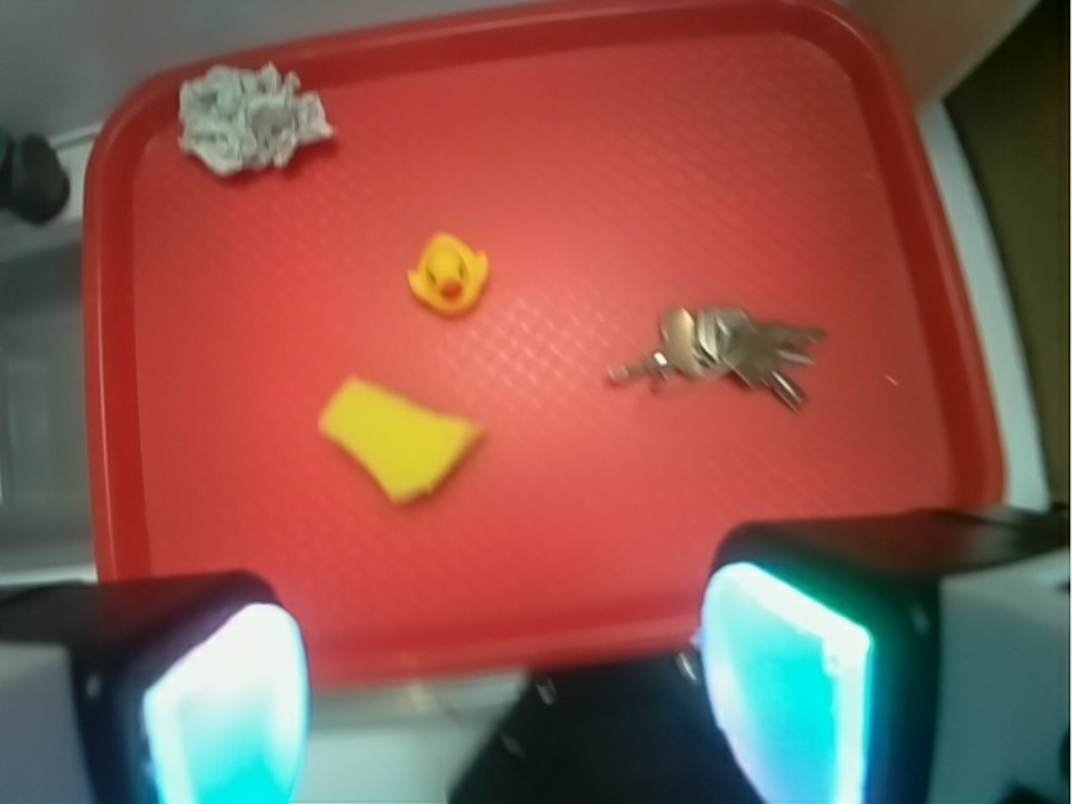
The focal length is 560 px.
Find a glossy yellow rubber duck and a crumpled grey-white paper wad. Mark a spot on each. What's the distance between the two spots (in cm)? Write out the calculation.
Glossy yellow rubber duck: at (448, 270), depth ≈ 22.7 cm
Crumpled grey-white paper wad: at (250, 119), depth ≈ 23.4 cm
Gap in the image plane ≈ 11.3 cm
Depth gap = 23.4 - 22.7 = 0.7 cm
Total distance = sqrt(gap in the image plane^2 + depth gap^2) = sqrt(11.3^2 + 0.7^2) = 11.3 cm
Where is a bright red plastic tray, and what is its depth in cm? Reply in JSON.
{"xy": [670, 170], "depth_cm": 25.9}
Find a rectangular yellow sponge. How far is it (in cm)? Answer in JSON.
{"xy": [397, 439], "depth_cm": 22.4}
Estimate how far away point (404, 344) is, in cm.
25.1
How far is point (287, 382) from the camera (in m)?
0.250
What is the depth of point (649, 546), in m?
0.239
